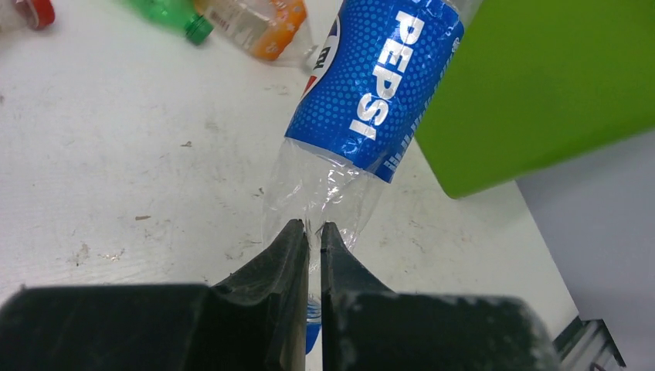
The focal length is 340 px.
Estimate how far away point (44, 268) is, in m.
0.260
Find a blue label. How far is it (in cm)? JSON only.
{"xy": [391, 42], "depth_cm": 13.3}
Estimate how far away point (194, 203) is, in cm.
34.1
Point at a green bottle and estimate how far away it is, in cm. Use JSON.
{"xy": [167, 17], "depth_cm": 37.7}
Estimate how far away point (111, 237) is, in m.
0.292
